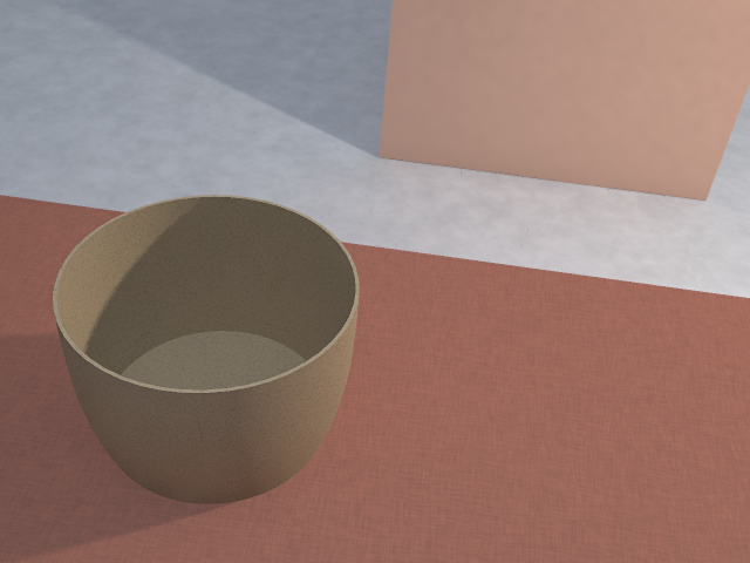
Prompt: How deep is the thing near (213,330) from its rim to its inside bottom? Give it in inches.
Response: 5.1

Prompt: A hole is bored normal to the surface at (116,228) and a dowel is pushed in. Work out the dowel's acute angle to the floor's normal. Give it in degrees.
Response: 89

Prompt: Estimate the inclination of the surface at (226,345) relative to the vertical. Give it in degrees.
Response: 90

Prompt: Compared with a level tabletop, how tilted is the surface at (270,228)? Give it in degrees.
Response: 89

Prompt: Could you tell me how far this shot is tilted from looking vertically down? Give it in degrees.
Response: 50

